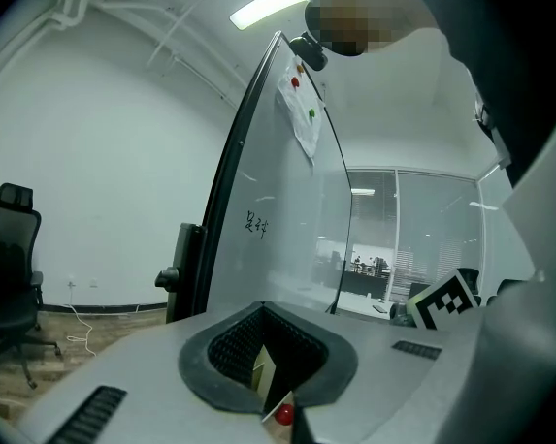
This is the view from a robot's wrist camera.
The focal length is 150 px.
The spot at pixel (134, 306) is at a depth of 988mm.
Of the spot at pixel (139, 201) and the spot at pixel (383, 248), the more distant from the viewpoint is the spot at pixel (383, 248).
Straight-line distance, the spot at pixel (148, 265) to the spot at pixel (147, 253): 132mm.
The camera's distance to the spot at pixel (213, 111) is greater than its distance to the spot at pixel (148, 265) by 535mm.
